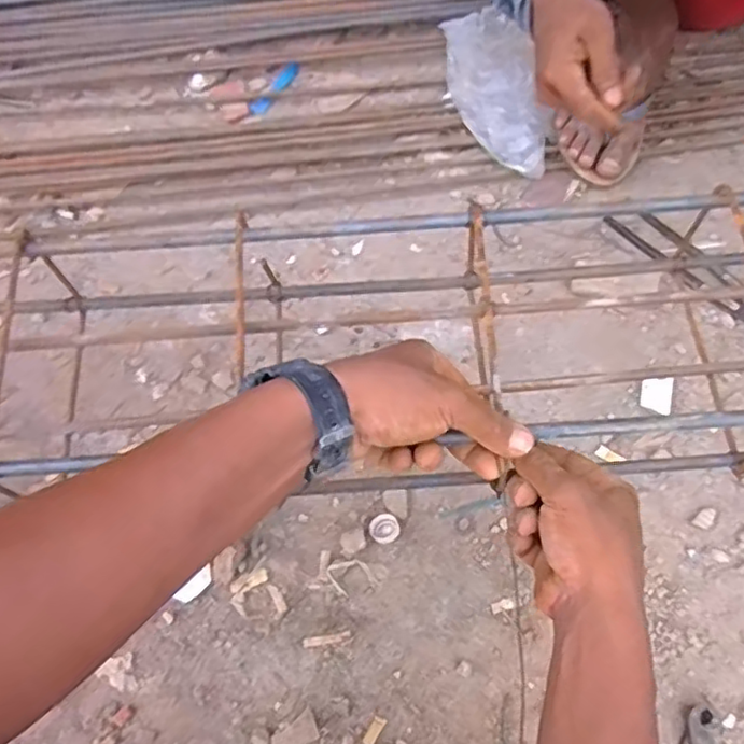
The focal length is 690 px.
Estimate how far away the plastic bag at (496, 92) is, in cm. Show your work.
Edge pixels: (485, 7), (533, 179)
Actual span ≈ 22.4 cm
Span in the image = √((533 − 485)² + (179 − 7)²) = 179 px
Depth = focal length × actual span / span in the image = 690 × 22.4 / 179 = 86.3 cm
